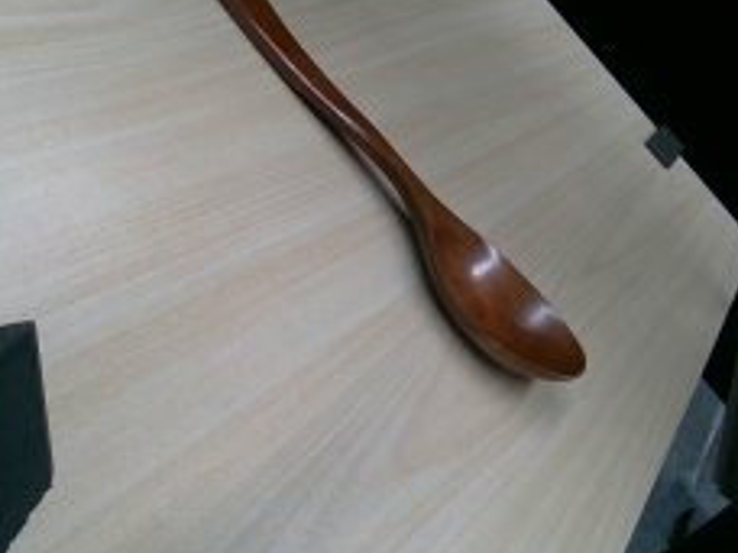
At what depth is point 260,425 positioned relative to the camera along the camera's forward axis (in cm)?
16.3

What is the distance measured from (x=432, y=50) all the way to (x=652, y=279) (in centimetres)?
14.7

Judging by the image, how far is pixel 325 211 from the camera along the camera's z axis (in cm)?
22.0

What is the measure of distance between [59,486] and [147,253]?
6.2cm

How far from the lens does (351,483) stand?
0.170 meters

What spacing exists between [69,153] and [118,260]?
3.2 centimetres

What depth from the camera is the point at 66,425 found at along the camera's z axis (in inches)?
5.33

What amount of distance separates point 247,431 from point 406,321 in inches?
2.78

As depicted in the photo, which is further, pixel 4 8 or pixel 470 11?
pixel 470 11

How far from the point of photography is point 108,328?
6.02 inches

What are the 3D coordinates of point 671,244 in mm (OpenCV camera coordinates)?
(156, -16, 375)

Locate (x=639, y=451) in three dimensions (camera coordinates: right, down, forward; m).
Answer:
(0.095, 0.062, 0.253)

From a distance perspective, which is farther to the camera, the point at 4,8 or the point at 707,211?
the point at 707,211

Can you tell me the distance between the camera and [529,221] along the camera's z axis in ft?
0.970

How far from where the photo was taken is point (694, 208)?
16.76 inches

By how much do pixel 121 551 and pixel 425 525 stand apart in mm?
79

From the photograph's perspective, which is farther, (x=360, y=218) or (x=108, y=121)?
(x=360, y=218)

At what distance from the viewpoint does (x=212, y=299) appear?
0.573 feet

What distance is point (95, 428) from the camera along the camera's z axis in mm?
139

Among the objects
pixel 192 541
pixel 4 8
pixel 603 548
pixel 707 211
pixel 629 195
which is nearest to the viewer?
pixel 192 541

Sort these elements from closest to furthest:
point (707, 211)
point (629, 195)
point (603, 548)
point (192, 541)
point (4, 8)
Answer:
point (192, 541), point (4, 8), point (603, 548), point (629, 195), point (707, 211)

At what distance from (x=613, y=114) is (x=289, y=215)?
286mm

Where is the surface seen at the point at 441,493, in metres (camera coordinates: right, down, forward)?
(0.019, 0.058, 0.187)
